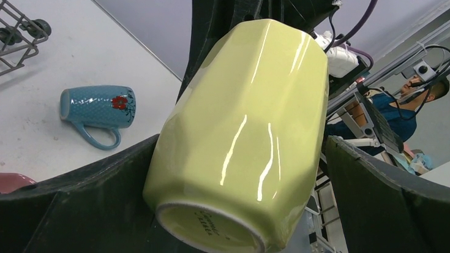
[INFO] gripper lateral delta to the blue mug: Left by 269 millimetres
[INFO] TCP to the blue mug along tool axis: 202 millimetres
